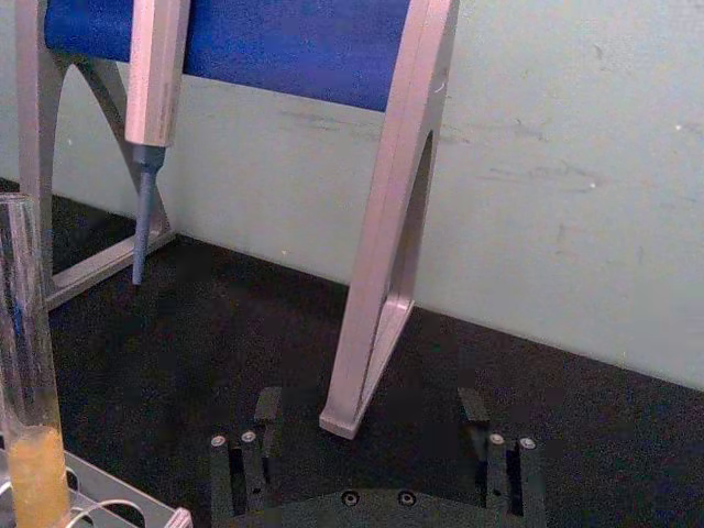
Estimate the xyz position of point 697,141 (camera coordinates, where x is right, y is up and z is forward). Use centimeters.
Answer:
(24.1, 8.5, 29.7)

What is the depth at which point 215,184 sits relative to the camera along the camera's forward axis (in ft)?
1.514

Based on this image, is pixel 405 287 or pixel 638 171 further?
pixel 405 287

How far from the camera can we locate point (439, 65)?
22.8 cm

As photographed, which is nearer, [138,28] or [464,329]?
[138,28]

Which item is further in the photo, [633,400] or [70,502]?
[633,400]

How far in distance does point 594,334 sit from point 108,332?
41.7 centimetres

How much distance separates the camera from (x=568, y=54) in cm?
30.0

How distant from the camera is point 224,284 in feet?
1.409

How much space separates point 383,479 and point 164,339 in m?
0.206

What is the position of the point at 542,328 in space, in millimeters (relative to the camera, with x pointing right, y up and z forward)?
(177, -59, 395)

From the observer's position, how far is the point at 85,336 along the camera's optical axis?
34.9 cm

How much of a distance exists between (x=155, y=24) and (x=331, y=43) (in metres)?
0.099

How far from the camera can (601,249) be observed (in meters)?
0.349

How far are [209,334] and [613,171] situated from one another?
0.344 meters

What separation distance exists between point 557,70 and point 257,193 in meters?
0.288

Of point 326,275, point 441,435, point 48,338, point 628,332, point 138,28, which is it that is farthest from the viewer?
point 326,275

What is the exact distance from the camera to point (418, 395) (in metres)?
0.330

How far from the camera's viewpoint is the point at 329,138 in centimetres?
39.4

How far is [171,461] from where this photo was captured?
267mm

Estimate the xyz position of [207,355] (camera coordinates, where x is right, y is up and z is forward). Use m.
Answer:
(-0.113, -0.073, 0.344)

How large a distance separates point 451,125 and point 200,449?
299 millimetres

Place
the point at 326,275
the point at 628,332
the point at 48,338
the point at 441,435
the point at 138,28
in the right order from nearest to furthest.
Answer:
the point at 48,338 → the point at 138,28 → the point at 441,435 → the point at 628,332 → the point at 326,275
